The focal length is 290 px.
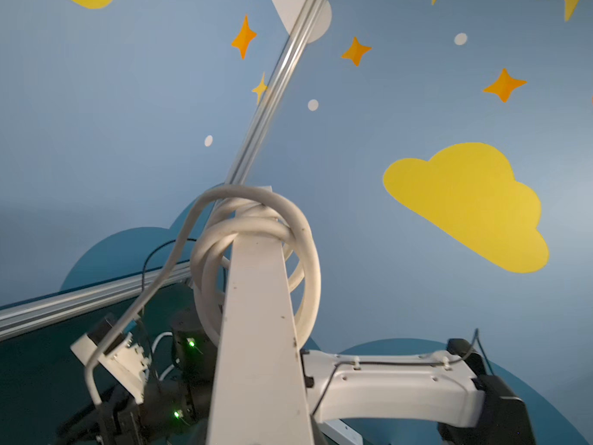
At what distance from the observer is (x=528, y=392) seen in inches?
26.38

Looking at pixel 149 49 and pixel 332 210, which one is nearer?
pixel 149 49

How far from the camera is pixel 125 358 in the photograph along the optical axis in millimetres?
276

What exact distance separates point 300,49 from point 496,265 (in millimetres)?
615

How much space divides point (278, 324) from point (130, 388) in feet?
0.93

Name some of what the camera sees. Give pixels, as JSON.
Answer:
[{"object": "white cord", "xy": [248, 226]}]

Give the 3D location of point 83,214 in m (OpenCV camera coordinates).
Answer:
(-0.352, -0.012, 0.435)

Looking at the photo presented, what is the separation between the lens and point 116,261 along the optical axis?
1.816ft

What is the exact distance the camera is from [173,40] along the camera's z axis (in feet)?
1.44

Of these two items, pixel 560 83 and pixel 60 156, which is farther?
pixel 560 83

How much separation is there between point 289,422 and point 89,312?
626mm

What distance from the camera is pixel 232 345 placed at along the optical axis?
76mm

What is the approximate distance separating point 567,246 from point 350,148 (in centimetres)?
45.0

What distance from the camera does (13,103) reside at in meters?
0.29

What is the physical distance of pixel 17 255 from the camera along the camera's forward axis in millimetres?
366

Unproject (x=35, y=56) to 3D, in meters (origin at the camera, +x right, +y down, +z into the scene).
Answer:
(-0.280, -0.166, 0.293)

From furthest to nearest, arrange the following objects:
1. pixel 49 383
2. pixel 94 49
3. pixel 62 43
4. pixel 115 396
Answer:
pixel 49 383 → pixel 94 49 → pixel 62 43 → pixel 115 396

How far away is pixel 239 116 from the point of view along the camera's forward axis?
69.1 centimetres
